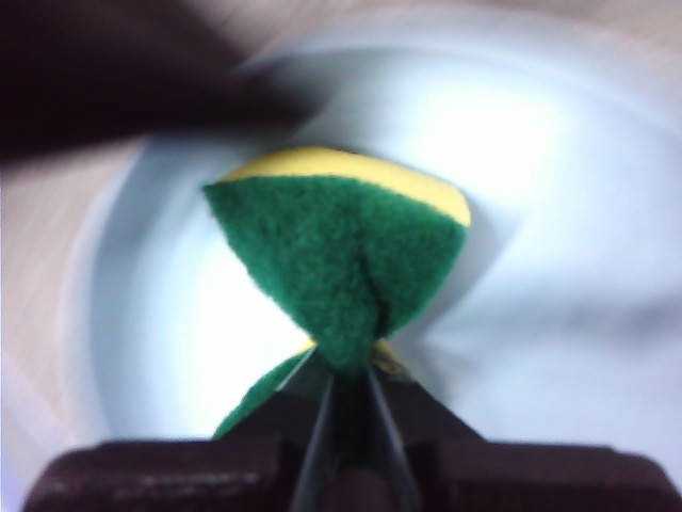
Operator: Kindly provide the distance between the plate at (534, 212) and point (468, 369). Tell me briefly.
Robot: A straight line from the plate at (534, 212) to point (468, 369) would be 7.0 cm long.
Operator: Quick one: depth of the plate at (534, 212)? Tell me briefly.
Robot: The camera is separated from the plate at (534, 212) by 19.0 cm.
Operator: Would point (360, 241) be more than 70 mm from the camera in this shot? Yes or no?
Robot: Yes.
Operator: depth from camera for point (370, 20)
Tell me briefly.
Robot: From where the picture was taken, point (370, 20) is about 19.5 cm away.
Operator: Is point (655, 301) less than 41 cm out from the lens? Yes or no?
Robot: Yes.
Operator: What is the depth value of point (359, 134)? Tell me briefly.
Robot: The camera is separated from point (359, 134) by 19.9 cm.
